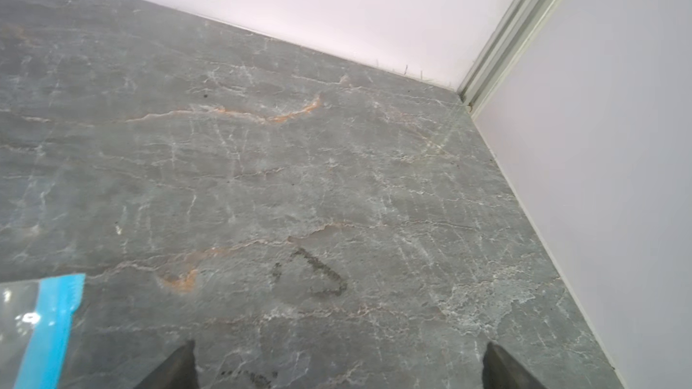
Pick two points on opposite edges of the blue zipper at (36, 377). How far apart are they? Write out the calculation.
Actual size ≈ 1.3 cm
Opposite edges: (18, 373), (58, 383)
Apparent size = sqrt((58 - 18)^2 + (383 - 373)^2) = 41 px
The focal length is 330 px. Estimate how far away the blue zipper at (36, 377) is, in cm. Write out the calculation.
Depth = focal length * actual size / apparent size = 330 * 1.3 / 41 = 10.5 cm
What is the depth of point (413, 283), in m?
0.232
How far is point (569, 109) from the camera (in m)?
0.363
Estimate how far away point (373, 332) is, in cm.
19.9
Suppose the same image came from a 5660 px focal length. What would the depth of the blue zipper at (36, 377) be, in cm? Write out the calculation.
Depth = focal length * actual size / apparent size = 5660 * 1.3 / 41 = 179.5 cm
